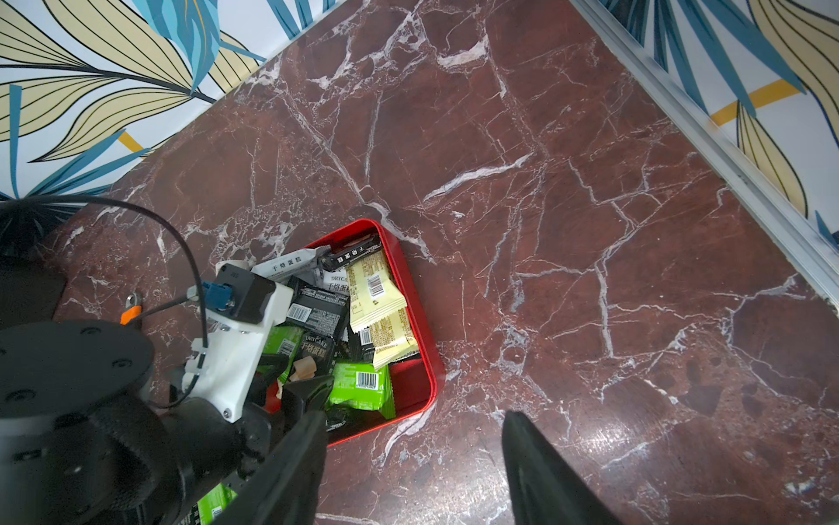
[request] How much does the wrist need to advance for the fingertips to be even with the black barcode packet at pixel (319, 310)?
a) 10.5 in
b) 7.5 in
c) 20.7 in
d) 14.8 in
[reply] b
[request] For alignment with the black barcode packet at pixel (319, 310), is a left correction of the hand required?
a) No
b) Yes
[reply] b
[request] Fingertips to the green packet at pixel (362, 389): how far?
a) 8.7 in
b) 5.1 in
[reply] a
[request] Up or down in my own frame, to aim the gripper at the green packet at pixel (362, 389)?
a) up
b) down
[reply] b
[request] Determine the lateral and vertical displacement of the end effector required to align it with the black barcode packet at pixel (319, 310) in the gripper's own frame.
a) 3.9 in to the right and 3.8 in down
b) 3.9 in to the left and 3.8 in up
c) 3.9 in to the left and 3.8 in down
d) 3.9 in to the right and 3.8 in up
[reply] c
